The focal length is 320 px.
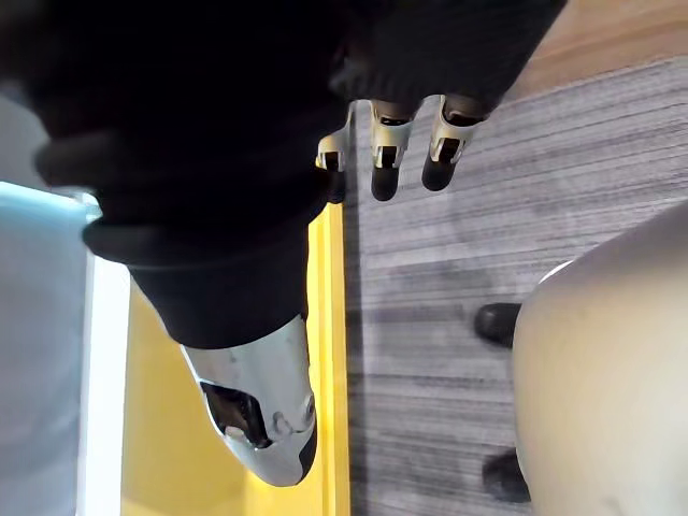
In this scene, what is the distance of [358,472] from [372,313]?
30.4 centimetres

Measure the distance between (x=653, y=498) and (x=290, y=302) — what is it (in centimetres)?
10.6

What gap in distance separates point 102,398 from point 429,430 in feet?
2.56

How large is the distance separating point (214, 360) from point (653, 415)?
83 millimetres

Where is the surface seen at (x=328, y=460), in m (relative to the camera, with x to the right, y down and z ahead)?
(-0.011, 0.261, 0.448)

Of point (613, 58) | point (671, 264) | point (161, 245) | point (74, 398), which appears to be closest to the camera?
point (161, 245)

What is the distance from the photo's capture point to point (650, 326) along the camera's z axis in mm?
64

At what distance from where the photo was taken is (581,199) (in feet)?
1.71

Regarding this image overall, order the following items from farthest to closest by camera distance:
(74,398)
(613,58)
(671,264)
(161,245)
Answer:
(74,398)
(613,58)
(671,264)
(161,245)

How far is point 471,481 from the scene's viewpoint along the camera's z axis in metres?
0.54

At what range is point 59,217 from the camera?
0.85 meters

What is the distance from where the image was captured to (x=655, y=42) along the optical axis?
0.47 m

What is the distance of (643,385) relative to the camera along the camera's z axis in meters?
0.06

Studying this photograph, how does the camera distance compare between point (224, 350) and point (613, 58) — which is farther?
point (613, 58)

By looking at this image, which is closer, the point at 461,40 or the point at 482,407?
the point at 461,40

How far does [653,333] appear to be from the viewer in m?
0.06

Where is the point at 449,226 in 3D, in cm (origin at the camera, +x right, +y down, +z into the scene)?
(21.0, -8.1, 60.7)

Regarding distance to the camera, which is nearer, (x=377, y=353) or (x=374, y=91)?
(x=374, y=91)

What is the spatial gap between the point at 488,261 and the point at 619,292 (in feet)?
1.77

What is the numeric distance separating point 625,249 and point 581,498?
57 millimetres

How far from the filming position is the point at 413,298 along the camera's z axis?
0.62 meters

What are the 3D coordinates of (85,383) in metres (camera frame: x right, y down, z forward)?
(-0.640, 0.289, 0.830)

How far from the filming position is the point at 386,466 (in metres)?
0.60
